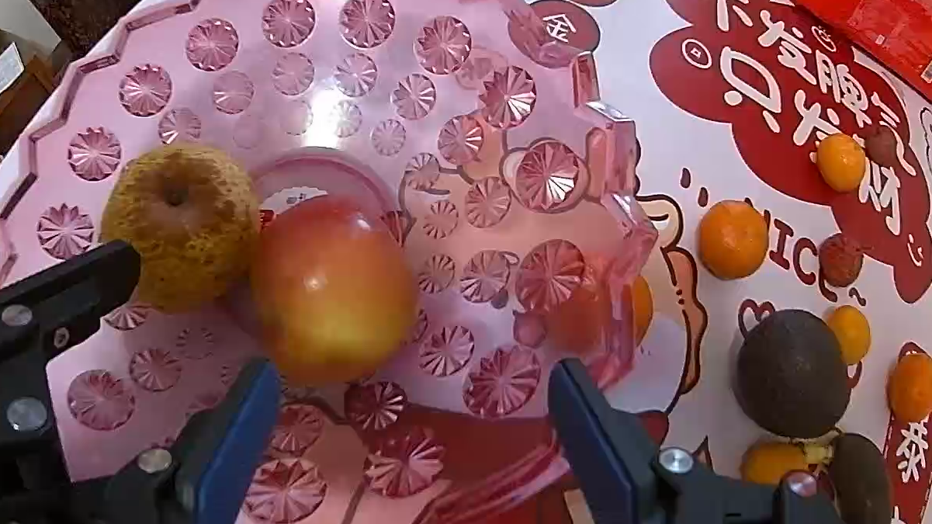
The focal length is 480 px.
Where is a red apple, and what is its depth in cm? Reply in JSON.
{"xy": [331, 288], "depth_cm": 15.5}
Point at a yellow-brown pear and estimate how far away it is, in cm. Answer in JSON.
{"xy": [184, 234], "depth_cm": 15.9}
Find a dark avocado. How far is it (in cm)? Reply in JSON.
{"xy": [791, 373], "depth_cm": 15.0}
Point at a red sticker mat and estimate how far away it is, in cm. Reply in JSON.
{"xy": [801, 78], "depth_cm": 28.2}
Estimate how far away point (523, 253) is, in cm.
18.6
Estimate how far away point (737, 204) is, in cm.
20.0
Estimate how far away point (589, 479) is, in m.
0.079
